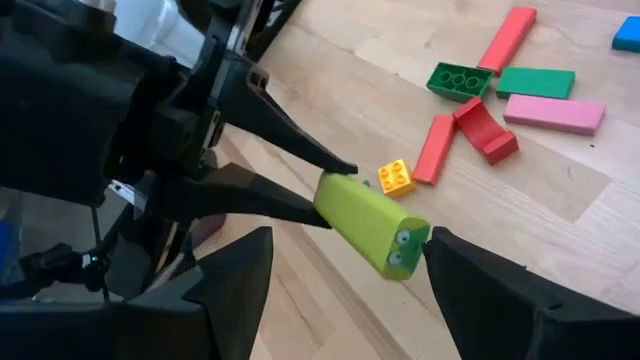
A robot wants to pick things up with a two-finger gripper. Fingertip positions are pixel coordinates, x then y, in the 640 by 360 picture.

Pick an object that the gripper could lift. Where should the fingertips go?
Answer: [[531, 136], [561, 65]]

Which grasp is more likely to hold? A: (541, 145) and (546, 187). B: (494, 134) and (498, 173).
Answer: B

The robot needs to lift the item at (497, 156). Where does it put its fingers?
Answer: [[484, 134], [521, 172]]

